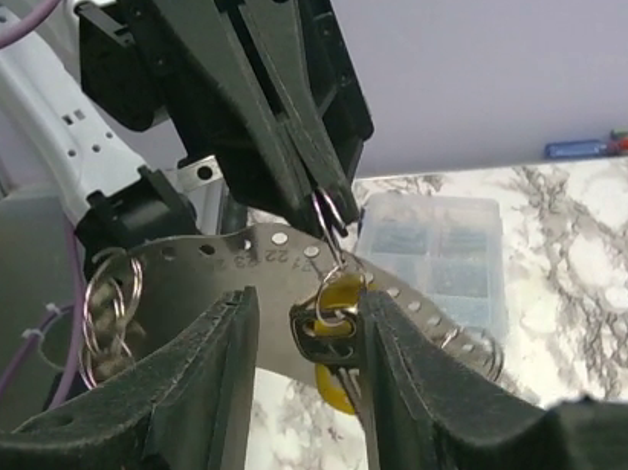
pixel [387, 29] distance from lens: 70.4 cm
d(pixel [199, 48], pixel [613, 81]): 72.4 cm
estimated 3D distance, pixel [387, 29] to pixel [589, 366]: 43.7 cm
direct distance pixel [585, 202]–pixel [359, 452]: 41.5 cm
pixel [613, 81] depth (from camera): 75.5 cm
